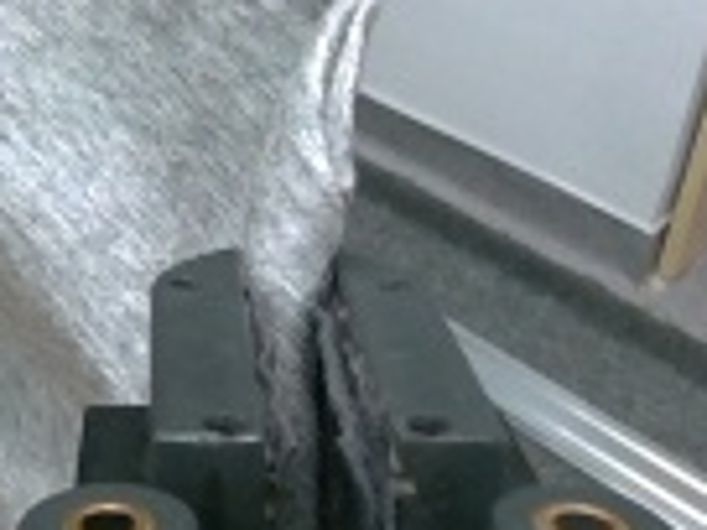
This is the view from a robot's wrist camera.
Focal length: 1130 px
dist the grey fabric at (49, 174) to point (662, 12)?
130.9 centimetres
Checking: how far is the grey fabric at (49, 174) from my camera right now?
15.7 centimetres
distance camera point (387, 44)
166.4 centimetres
